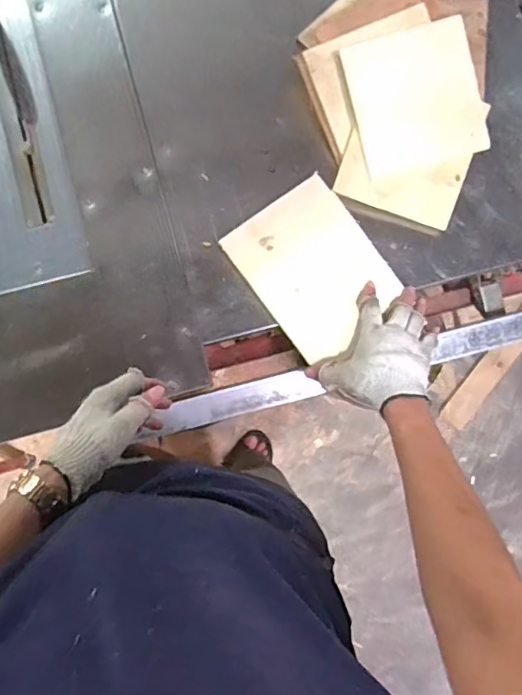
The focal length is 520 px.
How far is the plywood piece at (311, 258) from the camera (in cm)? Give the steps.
Edge pixels: (249, 219), (346, 350)
Real span ~ 21.2 cm
Span in the image = sqrt((346 - 249)**2 + (350 - 219)**2) = 163 px
Distance from the camera = focal length * real span / span in the image = 520 * 21.2 / 163 = 67.6 cm
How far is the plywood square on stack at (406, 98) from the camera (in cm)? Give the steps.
Edge pixels: (385, 35), (428, 175)
Real span ~ 19.1 cm
Span in the image = sqrt((428 - 385)**2 + (175 - 35)**2) = 146 px
Distance from the camera = focal length * real span / span in the image = 520 * 19.1 / 146 = 68.0 cm
